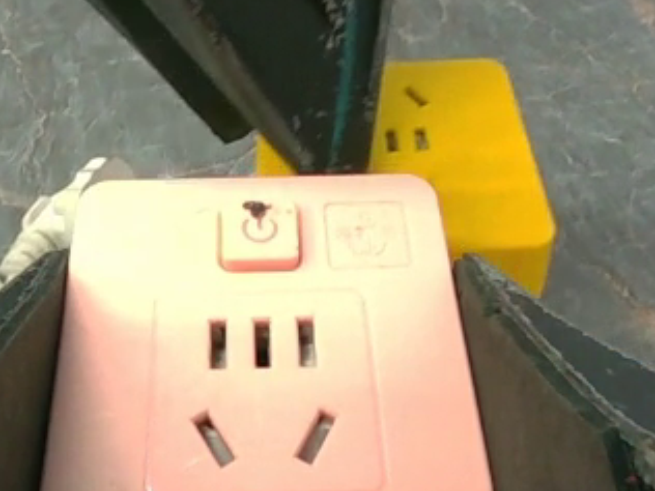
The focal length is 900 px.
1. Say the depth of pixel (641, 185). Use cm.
30.7 centimeters
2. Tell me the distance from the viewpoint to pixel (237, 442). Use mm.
120 millimeters
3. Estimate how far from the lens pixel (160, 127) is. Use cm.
33.0 centimeters
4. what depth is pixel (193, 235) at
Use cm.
13.8 centimeters
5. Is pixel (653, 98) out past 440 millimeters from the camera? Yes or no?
no
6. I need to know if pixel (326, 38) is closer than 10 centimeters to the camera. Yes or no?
no
